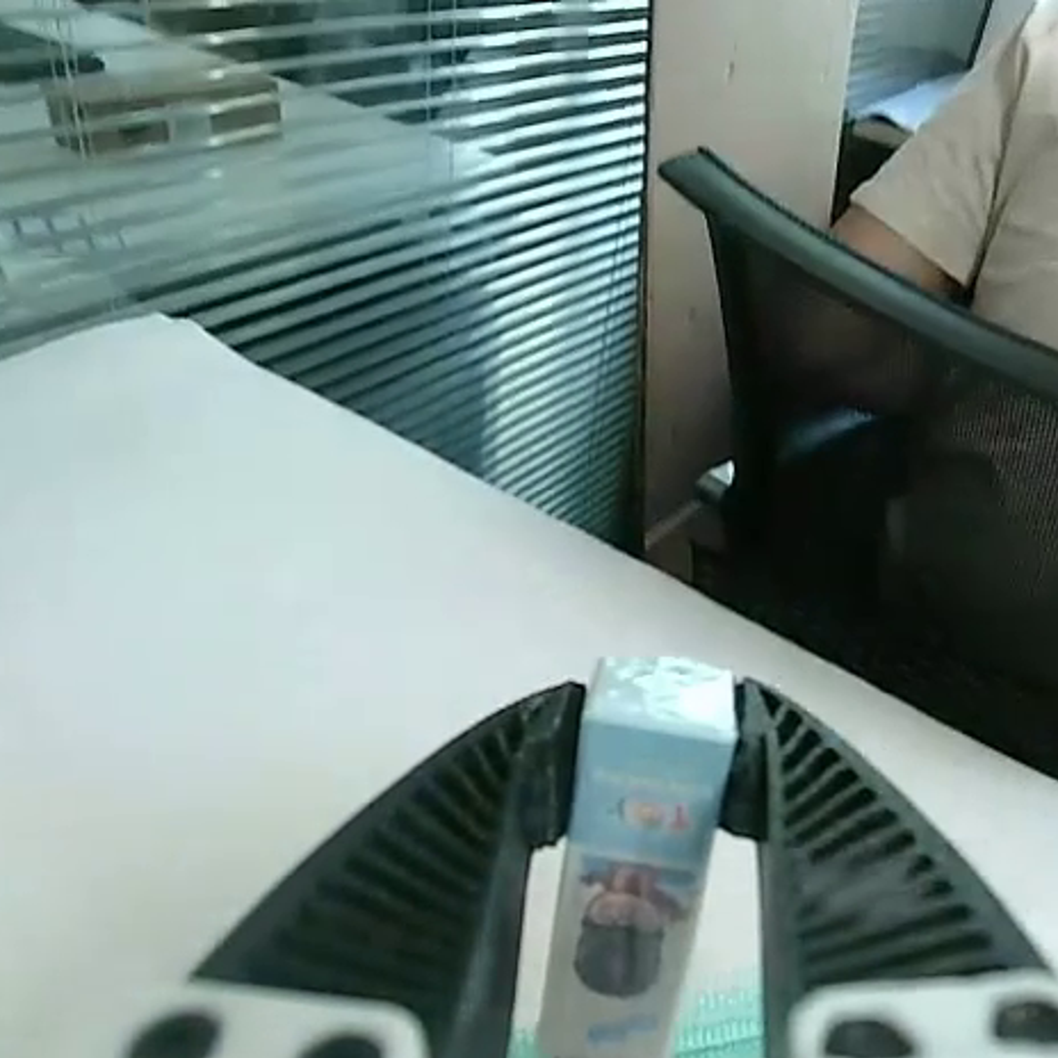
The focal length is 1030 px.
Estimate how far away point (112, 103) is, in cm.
68.4
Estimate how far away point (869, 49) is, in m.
1.44
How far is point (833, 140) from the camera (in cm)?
141.1
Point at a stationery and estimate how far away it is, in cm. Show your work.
Pixel: (641, 913)
Edge pixels: (564, 867), (703, 895)
Size in pixels = √((703 - 564)² + (895 - 867)²) = 142 px
True size ≈ 1.9 cm
Distance from the camera = focal length × true size / size in pixels = 1030 × 1.9 / 142 = 13.8 cm
